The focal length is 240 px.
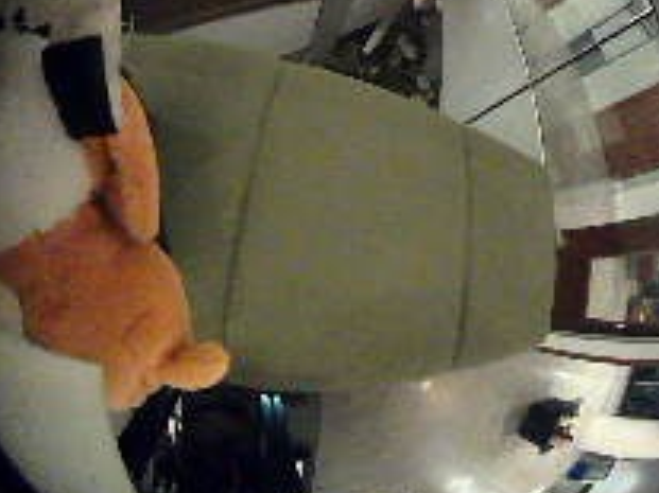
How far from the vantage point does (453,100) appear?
2.923 m

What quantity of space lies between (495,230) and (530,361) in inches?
56.76

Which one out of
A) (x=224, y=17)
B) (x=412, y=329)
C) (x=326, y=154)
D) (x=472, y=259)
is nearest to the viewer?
(x=326, y=154)

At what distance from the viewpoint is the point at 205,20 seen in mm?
2576

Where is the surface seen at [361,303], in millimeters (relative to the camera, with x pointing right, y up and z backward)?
(66, -124, -515)

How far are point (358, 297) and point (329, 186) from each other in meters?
0.245

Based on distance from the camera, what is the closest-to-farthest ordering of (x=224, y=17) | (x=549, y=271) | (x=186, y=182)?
1. (x=186, y=182)
2. (x=549, y=271)
3. (x=224, y=17)

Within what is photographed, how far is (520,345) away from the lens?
0.663 metres

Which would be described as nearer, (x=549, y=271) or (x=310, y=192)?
(x=310, y=192)

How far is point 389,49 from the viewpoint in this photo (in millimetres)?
4334

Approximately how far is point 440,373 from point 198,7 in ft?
16.646

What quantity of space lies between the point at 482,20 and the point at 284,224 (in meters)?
4.515

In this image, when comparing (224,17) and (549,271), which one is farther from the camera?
(224,17)

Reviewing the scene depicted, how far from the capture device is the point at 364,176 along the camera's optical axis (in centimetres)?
51.8

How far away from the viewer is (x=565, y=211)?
4.525ft

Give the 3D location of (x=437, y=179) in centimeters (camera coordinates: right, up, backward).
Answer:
(28.4, 16.9, -57.1)

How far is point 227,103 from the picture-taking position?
1.442ft

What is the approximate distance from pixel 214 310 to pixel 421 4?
7.065 metres

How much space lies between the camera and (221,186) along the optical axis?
442 millimetres

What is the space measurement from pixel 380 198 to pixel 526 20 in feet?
11.918

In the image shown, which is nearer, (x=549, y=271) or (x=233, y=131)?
(x=233, y=131)

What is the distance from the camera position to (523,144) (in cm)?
176.3

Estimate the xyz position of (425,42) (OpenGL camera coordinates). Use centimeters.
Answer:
(213.9, 459.3, -390.9)
